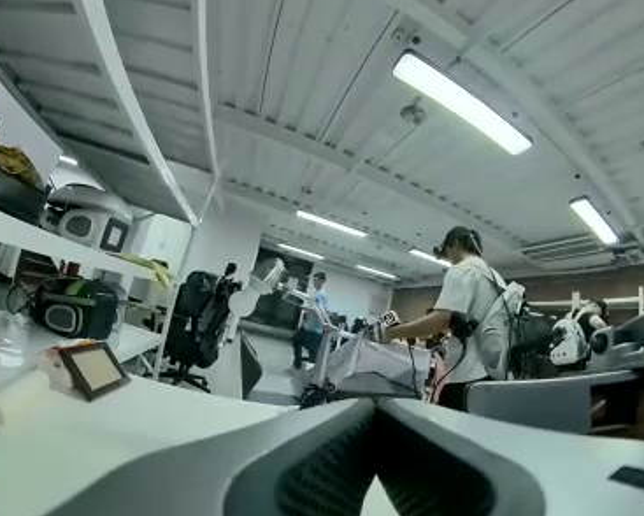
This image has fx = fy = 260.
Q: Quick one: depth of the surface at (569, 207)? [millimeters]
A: 2494 millimeters
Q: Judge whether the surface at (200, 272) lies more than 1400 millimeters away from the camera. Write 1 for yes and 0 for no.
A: 1
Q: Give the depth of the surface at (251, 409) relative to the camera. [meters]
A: 0.599 meters
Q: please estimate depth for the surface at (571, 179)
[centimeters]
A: 206.7 centimeters
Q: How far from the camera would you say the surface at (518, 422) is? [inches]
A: 4.2 inches
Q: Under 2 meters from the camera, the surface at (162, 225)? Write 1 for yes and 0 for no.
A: 0
